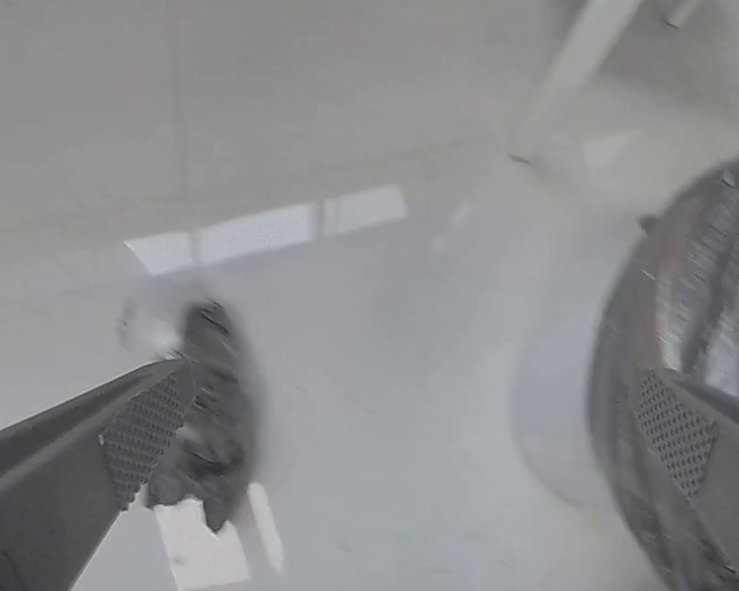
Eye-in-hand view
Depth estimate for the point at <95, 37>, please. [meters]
0.478 meters.
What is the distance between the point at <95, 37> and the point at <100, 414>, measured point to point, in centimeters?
60.0 centimeters.
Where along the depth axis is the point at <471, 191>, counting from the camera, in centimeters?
49.2 centimeters.
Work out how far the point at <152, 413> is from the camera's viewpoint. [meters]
0.091 meters.
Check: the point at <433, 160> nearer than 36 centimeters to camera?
Nope.
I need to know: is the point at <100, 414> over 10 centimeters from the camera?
Nope.
